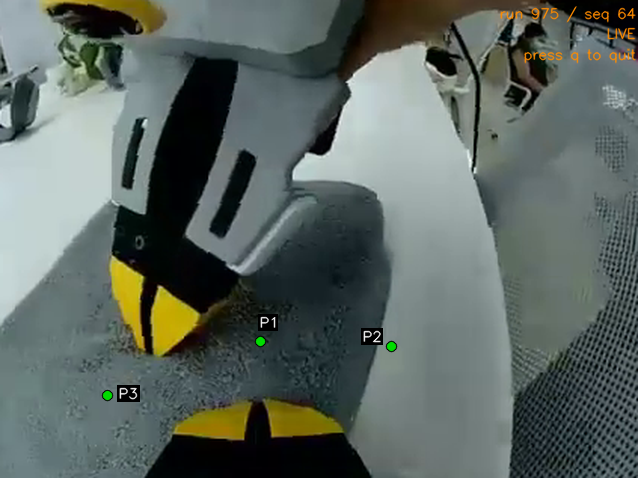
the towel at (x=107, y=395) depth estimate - 0.104 m
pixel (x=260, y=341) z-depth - 0.130 m
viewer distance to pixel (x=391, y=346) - 0.146 m
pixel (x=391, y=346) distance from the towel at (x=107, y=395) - 0.134 m
